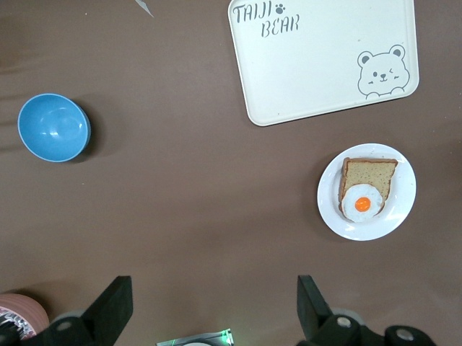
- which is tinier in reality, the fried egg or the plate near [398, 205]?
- the fried egg
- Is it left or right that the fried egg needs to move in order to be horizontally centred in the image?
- left
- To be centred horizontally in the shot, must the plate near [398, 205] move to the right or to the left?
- left
